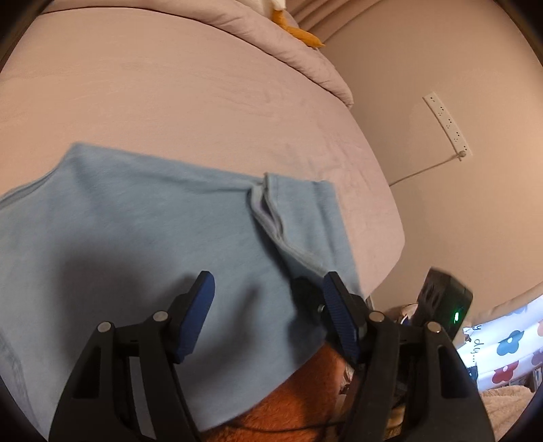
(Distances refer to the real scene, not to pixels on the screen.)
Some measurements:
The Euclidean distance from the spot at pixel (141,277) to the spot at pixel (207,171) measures 10.1 centimeters.
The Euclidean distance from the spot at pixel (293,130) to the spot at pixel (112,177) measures 29.6 centimeters.
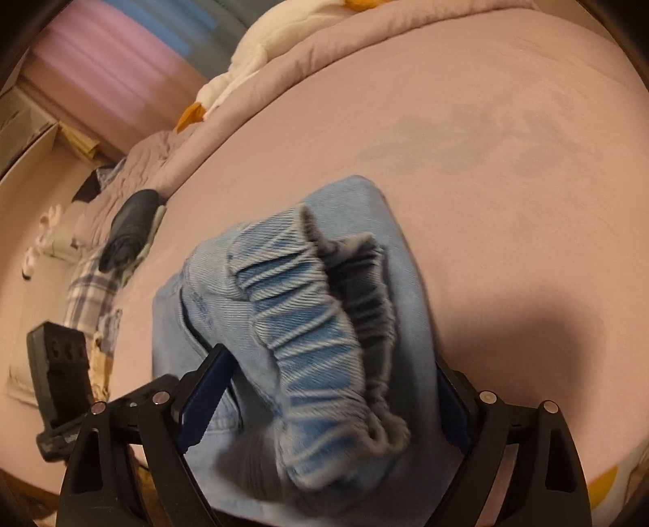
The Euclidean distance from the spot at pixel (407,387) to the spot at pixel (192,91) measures 160.6 centimeters.
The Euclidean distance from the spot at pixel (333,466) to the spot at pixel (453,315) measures 7.4 centimeters.
